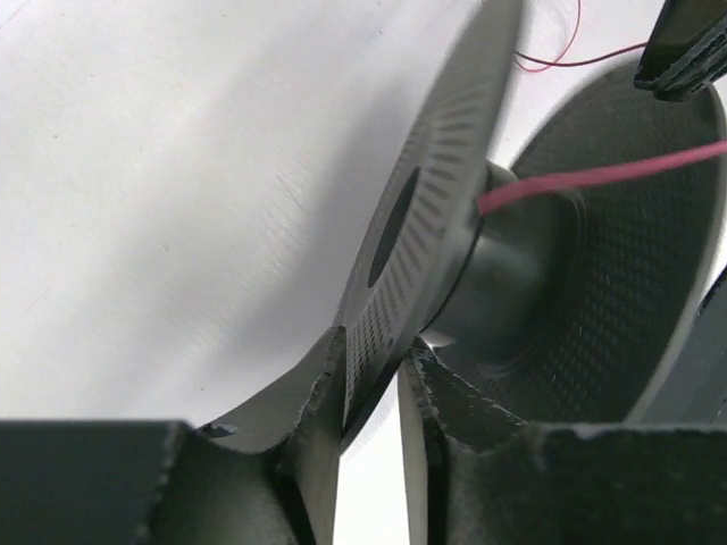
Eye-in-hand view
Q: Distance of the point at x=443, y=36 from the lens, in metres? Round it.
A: 0.32 m, roughly.
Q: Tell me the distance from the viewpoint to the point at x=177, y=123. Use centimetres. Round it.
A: About 29 cm from the camera.
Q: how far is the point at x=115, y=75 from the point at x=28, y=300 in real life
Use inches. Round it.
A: It comes to 5 in.
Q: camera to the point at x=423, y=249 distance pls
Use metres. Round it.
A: The depth is 0.13 m.
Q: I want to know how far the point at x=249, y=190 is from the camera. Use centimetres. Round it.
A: 29 cm.
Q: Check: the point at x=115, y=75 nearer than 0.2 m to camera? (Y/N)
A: N
